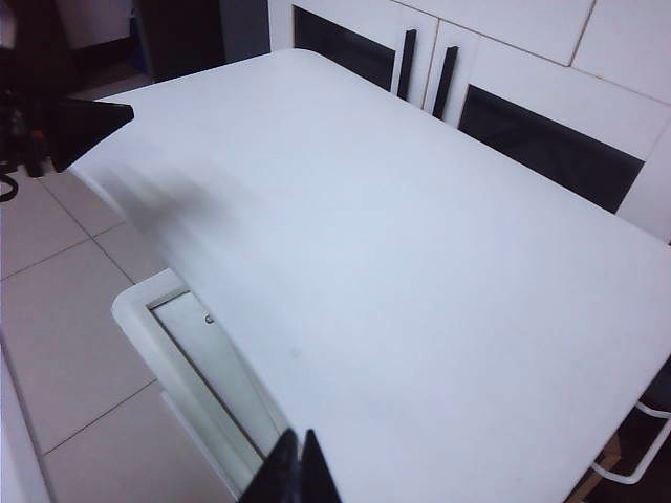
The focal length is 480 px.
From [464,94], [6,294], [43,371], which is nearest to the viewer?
[464,94]

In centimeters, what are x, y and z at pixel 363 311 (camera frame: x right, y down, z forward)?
(2.0, 5.8, 44.3)

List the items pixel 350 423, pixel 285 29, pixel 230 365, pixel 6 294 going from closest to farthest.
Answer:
pixel 350 423 → pixel 230 365 → pixel 285 29 → pixel 6 294

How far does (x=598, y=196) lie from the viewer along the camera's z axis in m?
0.641

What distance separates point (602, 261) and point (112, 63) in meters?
2.780

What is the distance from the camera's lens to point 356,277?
1.555 feet

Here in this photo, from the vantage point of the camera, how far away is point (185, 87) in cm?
72.9

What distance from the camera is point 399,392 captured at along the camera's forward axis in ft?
1.271

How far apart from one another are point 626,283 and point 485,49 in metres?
0.363

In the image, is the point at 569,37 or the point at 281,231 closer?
the point at 281,231

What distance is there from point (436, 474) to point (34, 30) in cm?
253.0

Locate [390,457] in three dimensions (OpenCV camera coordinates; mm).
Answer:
(36, 152, 350)

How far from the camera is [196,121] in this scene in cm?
66.1

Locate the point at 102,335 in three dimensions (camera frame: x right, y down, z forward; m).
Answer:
(-0.672, 0.242, 1.346)

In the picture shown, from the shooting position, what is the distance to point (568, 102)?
0.609 m

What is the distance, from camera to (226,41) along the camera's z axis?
65.05 inches

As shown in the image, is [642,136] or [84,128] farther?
[642,136]

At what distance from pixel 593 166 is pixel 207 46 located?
2086 mm

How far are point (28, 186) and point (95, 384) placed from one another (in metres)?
0.962

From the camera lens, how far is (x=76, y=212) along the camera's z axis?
169.7cm

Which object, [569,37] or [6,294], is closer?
[569,37]

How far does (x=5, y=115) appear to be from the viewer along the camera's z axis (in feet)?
1.169

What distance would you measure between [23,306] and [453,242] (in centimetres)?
138.6
